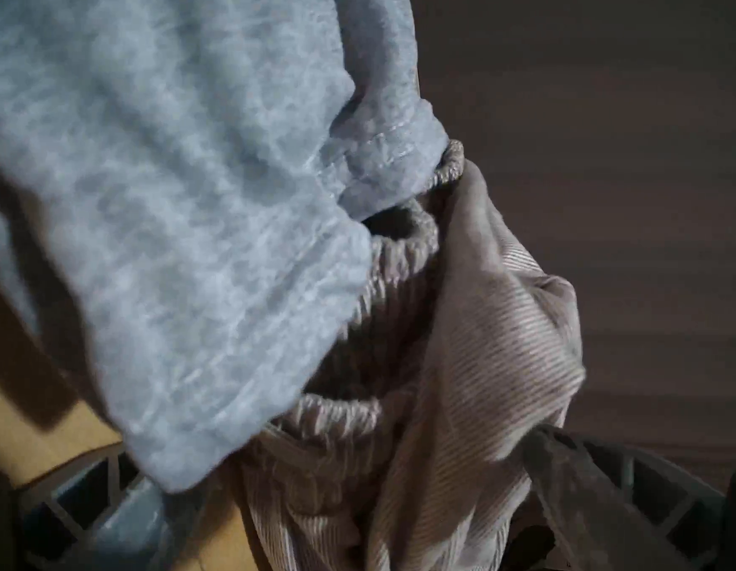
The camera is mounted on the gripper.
**Question:** From where this photo was taken, how far away is point column 452, row 317 in inches? A rough figure will do. Number only.
**Answer:** 4

**Question:** I'm checking: point column 570, row 233 further than 20 in from the camera? Reply YES or NO.
**Answer:** YES

**Question:** Point column 139, row 226 vs point column 692, row 242: is the first one farther from the camera? Reply YES or NO.
**Answer:** NO

